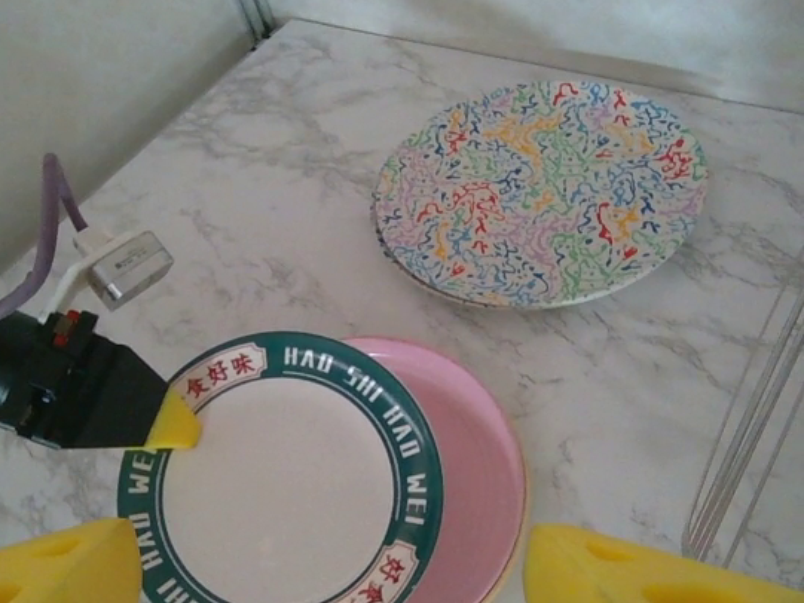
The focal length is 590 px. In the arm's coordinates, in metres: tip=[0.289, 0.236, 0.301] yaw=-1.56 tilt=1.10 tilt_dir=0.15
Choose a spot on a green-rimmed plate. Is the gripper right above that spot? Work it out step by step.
Green-rimmed plate: at (284, 492)
Spot straight below the gripper: below the picture
Offset right in the picture ≈ -0.085 m
Offset up in the picture ≈ 0.096 m
Picture right, in the arm's axes = (cos(yaw), sin(yaw)) = (cos(-1.56), sin(-1.56)) = (0.011, -1.000)
Picture up, in the arm's axes = (-sin(yaw), cos(yaw)) = (1.000, 0.011)
Move = offset right × picture right + offset up × picture up = -0.085 × (0.011, -1.000) + 0.096 × (1.000, 0.011) = (0.095, 0.086) m
Target = tip + move = (0.289, 0.236) + (0.095, 0.086) = (0.384, 0.322) m
Distance to move = √(0.095² + 0.086²) = 0.128 m
Lined up (within 0.02 m)? 0.128 ≥ 0.02, so no
